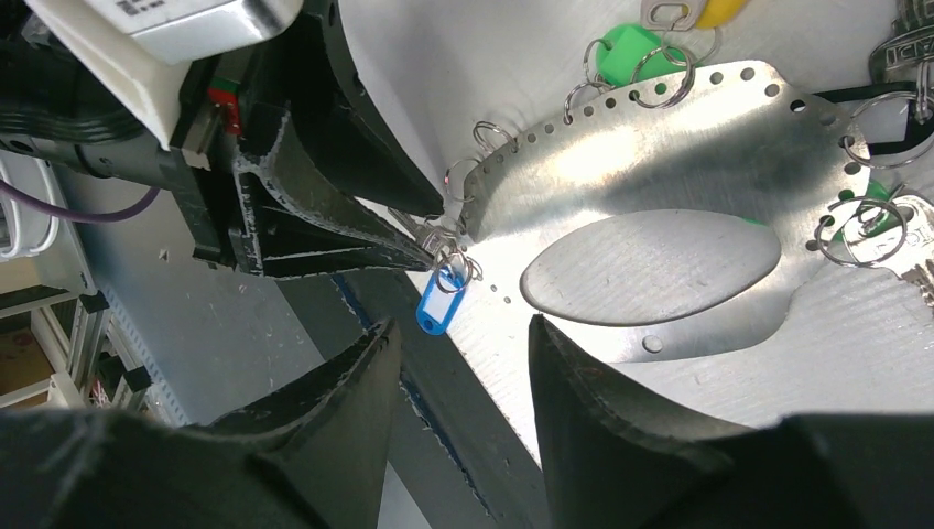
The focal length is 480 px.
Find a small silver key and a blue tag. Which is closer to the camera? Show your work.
Small silver key: at (909, 263), depth ≈ 15.8 cm
Blue tag: at (438, 303), depth ≈ 28.2 cm
Comparison: 15.8 < 28.2
Closer: small silver key
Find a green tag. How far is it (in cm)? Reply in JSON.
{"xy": [633, 41], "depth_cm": 18.3}
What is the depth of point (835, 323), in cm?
17.4
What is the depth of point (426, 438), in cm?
32.6
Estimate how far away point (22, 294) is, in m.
2.096
